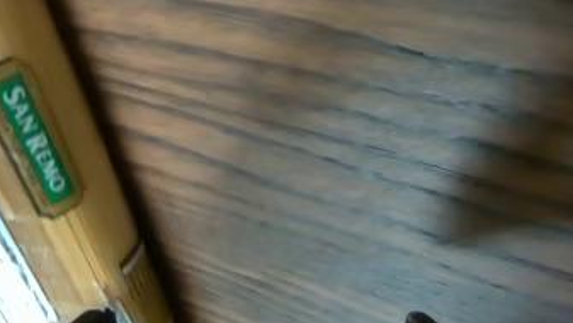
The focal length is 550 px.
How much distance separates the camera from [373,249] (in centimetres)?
11.5

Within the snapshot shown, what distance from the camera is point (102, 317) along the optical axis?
0.09 metres

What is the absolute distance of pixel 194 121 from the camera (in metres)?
0.11

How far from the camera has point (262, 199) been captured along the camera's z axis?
119 millimetres

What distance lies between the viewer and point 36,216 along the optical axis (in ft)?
0.38

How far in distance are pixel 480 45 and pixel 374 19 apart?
0.02 meters

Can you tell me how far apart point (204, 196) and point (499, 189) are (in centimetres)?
6.3

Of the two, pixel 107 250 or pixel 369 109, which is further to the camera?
pixel 107 250

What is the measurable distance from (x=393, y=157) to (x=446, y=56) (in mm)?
22

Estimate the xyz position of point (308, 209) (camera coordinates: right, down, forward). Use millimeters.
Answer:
(4, 10, 116)

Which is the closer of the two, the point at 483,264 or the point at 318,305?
the point at 483,264

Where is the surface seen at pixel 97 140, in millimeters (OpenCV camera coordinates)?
(-43, -5, 123)

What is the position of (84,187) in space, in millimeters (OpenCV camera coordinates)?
(-45, 6, 119)

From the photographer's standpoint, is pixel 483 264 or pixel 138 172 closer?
pixel 483 264

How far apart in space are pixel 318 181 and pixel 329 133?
0.039 feet

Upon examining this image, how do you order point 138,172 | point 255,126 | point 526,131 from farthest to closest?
1. point 138,172
2. point 255,126
3. point 526,131

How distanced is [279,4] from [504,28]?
0.04 metres

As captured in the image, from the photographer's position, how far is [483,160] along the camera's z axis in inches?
3.69

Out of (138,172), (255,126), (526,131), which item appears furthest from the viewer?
(138,172)

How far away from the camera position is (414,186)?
10.2cm

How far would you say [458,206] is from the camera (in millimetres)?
101

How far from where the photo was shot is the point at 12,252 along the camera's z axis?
0.12 meters

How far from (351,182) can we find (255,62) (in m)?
0.03
